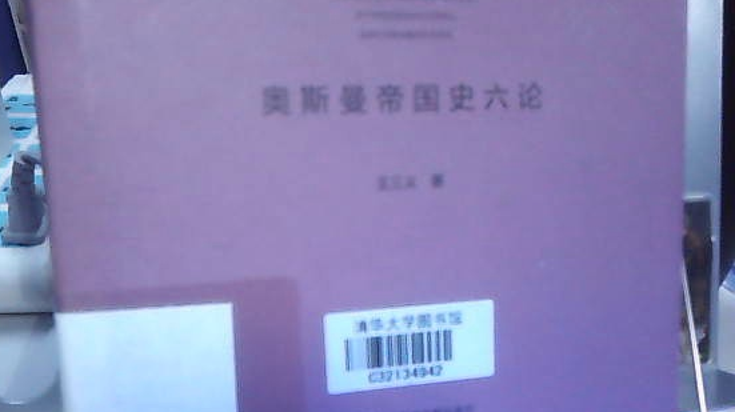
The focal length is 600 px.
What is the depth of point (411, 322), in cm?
12.7
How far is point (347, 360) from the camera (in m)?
0.126
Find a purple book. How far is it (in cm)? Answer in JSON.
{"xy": [350, 216], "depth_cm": 12.1}
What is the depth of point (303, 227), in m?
0.119
